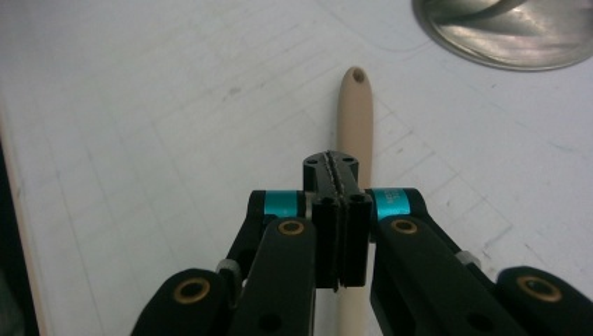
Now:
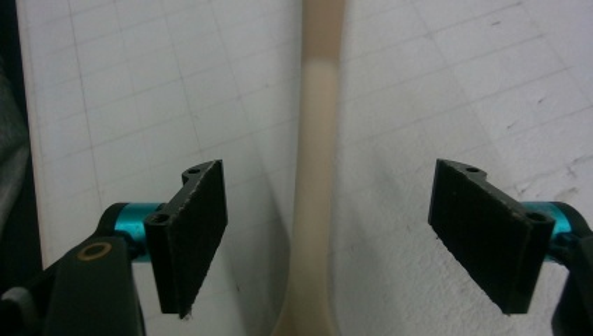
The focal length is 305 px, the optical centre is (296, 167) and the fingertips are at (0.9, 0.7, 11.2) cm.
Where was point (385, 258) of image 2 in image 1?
out of view
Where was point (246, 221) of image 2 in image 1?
out of view
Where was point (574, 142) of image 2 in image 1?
[480, 230]
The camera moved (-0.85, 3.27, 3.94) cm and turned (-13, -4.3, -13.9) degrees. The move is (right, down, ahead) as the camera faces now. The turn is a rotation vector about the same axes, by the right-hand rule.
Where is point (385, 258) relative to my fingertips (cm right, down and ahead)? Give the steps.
Match in image 1: out of view, so can't triangulate
Estimated depth ~ 11.7 cm
Right of the camera = (x - centre x) * depth / focal length = (385 - 296) * 11.7 / 305 = 3.4 cm
Down from the camera = (y - centre y) * depth / focal length = (258 - 167) * 11.7 / 305 = 3.5 cm
Offset = (right, down, depth) - fingertips = (3.4, 3.5, 11.7) - (0.9, 0.7, 11.2) = (2.5, 2.8, 0.5) cm
Between the fingers? no
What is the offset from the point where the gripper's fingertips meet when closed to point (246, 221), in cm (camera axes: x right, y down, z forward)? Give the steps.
Match in image 1: out of view, so can't triangulate
Estimated depth ~ 12.5 cm
Right of the camera = (x - centre x) * depth / focal length = (246 - 296) * 12.5 / 305 = -2.0 cm
Down from the camera = (y - centre y) * depth / focal length = (221 - 167) * 12.5 / 305 = 2.2 cm
Offset = (right, down, depth) - fingertips = (-2.0, 2.2, 12.5) - (0.9, 0.7, 11.2) = (-2.9, 1.5, 1.3) cm
Between the fingers? no
